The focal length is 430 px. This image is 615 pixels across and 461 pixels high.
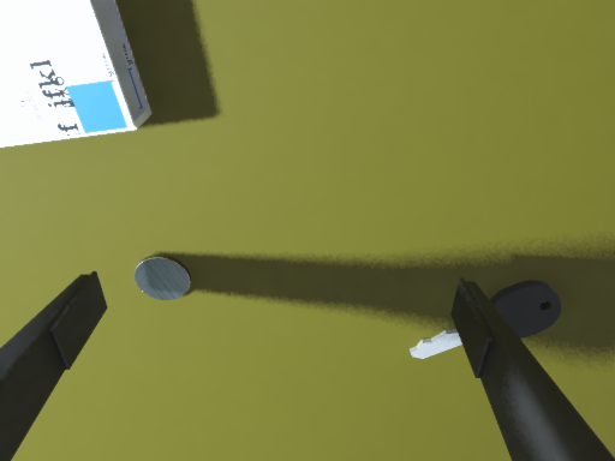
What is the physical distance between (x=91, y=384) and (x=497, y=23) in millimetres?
189

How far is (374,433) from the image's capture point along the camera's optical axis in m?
0.195

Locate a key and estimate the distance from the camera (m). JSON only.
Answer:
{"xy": [513, 307], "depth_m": 0.151}

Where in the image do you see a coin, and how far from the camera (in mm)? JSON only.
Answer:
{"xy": [162, 277], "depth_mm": 143}

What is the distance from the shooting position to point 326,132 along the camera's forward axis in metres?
0.119

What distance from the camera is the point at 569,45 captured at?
108mm

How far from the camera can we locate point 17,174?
0.125 m

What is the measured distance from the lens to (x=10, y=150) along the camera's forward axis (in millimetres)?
121

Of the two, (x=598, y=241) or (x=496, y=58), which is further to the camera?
(x=598, y=241)

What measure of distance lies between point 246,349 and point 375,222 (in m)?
0.072

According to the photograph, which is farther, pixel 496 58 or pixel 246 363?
pixel 246 363

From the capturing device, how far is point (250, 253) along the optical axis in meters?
0.141

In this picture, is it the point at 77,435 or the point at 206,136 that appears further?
the point at 77,435

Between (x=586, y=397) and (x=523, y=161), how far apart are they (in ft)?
0.402

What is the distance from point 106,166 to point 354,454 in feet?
0.554

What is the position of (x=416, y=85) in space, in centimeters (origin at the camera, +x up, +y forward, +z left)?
(3.8, 11.3, -2.9)

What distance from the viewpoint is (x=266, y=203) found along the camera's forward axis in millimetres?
131

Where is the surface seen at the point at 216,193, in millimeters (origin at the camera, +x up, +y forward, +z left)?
(11, 129, 27)

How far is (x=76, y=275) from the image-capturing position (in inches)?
5.70
